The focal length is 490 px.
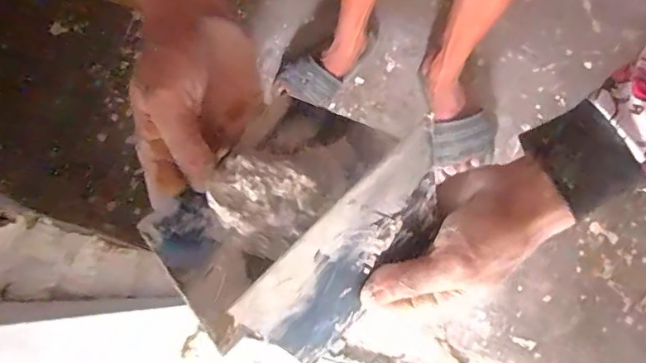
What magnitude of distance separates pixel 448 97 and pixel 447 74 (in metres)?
0.044

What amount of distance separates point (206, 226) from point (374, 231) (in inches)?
3.78

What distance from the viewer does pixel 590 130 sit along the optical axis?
0.994ft

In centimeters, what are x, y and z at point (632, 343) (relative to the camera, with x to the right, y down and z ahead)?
(61.1, 32.0, 97.8)

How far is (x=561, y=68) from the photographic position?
1.078m

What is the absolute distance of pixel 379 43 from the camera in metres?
1.081

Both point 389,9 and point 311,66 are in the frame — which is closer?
point 311,66

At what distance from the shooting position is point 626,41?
1.109 meters

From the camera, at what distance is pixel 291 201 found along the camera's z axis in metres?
0.270

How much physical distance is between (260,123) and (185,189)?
6.2 cm

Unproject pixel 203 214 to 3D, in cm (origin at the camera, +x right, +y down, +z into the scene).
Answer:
(-7.0, 1.9, 29.1)

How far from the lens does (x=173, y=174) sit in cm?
30.1

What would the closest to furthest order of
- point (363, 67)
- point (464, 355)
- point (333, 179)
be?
point (333, 179) < point (464, 355) < point (363, 67)

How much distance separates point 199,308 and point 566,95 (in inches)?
40.61

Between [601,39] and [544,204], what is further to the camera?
[601,39]

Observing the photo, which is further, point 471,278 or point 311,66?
point 311,66

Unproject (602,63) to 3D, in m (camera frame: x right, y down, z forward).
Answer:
(0.616, -0.261, 1.076)

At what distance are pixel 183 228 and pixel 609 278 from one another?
100.7cm

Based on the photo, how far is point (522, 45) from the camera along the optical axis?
1085mm

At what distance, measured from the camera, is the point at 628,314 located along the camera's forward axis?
3.246 ft

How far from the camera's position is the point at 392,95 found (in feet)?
3.433

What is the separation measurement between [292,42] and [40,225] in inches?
30.59

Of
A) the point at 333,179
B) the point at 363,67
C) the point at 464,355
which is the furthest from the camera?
the point at 363,67
